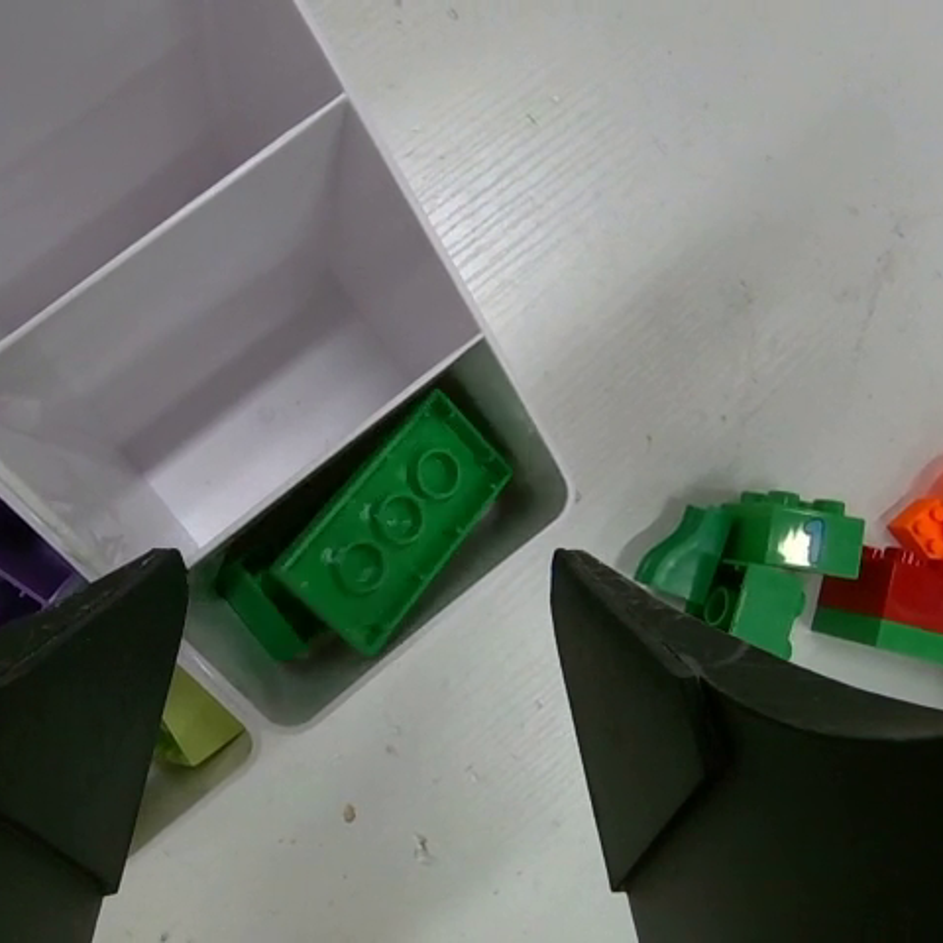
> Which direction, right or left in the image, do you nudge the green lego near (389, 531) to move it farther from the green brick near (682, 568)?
Left
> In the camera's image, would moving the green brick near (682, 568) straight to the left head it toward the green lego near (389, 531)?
Yes
